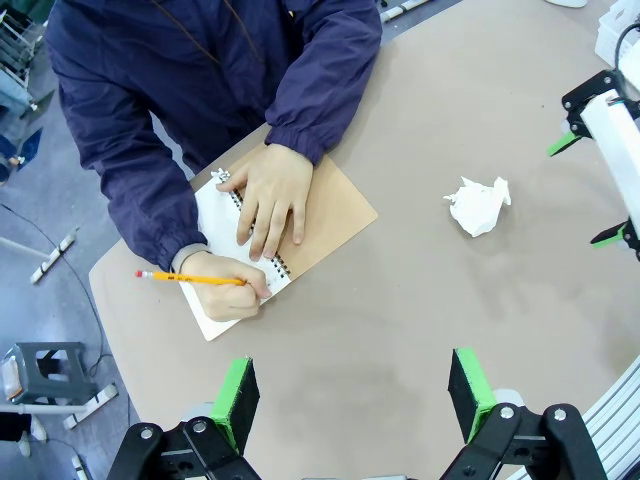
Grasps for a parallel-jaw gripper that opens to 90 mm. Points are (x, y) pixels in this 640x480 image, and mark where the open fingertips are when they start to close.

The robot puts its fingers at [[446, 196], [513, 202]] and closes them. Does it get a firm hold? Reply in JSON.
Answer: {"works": true}

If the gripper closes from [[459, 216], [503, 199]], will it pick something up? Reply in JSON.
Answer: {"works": false, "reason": "too_narrow"}

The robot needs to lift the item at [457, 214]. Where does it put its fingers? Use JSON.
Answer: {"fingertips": [[444, 195], [504, 222]]}

